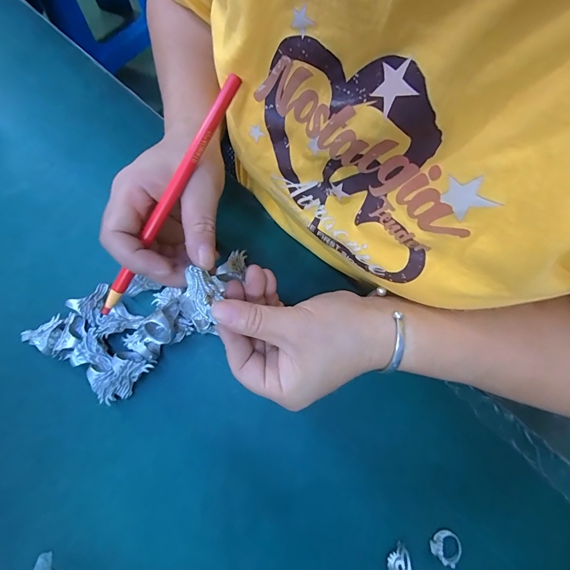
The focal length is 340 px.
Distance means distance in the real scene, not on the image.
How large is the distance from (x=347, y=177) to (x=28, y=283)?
0.299 metres

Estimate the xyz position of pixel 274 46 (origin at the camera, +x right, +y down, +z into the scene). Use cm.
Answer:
(-0.7, -13.3, 17.9)

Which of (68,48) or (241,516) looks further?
(68,48)

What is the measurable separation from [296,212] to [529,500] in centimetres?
29.2

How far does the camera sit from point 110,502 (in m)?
0.265

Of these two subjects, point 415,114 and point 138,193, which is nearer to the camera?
point 415,114

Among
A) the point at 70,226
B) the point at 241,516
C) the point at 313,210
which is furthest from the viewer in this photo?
the point at 70,226

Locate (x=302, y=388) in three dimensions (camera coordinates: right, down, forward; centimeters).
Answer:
(0.9, 6.0, 20.6)

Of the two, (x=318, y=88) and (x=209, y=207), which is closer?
(x=318, y=88)

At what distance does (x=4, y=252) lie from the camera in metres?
0.300

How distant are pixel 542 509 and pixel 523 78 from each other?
1.069 feet

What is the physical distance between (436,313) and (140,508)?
0.264 m

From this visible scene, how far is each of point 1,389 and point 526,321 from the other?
40.4 centimetres

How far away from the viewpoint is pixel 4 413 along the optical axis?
27.5cm

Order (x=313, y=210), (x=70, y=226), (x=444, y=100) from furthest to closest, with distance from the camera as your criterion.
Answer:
1. (x=70, y=226)
2. (x=313, y=210)
3. (x=444, y=100)

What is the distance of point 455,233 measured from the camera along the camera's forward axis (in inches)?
6.88

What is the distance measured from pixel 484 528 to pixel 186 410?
9.79 inches

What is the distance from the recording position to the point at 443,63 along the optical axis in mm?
132

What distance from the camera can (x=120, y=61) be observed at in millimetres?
920

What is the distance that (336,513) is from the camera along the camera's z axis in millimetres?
282

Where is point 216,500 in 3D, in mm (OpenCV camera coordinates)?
(-56, 169, 274)

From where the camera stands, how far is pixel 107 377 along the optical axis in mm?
268

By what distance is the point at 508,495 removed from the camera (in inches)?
11.70
